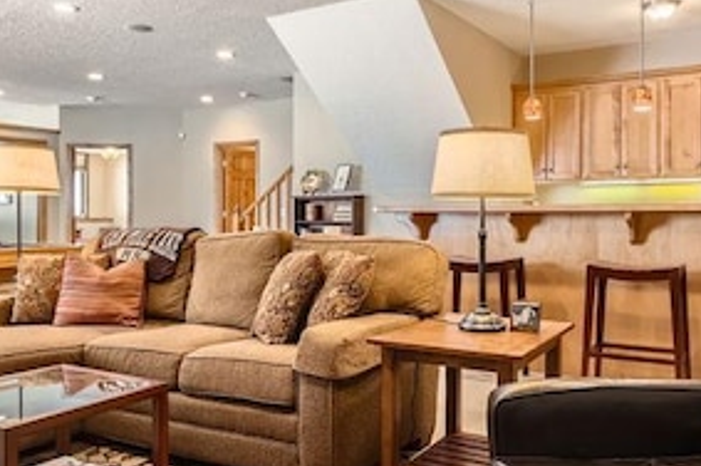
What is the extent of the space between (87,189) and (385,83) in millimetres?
8551

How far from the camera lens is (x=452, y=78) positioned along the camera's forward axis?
522 centimetres

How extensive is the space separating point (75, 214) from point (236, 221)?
137 inches

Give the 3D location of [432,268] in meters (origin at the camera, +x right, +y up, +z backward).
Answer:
(0.36, -0.16, -3.01)

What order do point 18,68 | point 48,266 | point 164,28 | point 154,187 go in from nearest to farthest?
point 48,266, point 164,28, point 18,68, point 154,187

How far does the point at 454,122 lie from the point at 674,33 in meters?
1.99

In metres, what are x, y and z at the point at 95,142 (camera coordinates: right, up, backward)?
(-3.41, 1.21, -9.55)

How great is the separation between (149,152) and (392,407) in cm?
780

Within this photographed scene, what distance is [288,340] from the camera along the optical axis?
2804 mm

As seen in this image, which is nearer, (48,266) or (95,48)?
(48,266)

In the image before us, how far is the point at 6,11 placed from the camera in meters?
5.22

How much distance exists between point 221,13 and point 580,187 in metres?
3.44

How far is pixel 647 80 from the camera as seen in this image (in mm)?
5784

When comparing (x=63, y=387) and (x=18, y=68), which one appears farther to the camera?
(x=18, y=68)

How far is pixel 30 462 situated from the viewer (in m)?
2.74

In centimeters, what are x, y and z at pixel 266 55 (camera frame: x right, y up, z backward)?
(-77, 164, -655)

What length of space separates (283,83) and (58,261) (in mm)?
4710

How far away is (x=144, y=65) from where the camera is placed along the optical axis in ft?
22.9

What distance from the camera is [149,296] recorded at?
3526 mm

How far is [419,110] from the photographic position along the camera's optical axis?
568cm

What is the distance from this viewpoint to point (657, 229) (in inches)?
150

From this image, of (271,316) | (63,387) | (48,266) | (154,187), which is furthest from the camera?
(154,187)

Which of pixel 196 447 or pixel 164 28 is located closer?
pixel 196 447
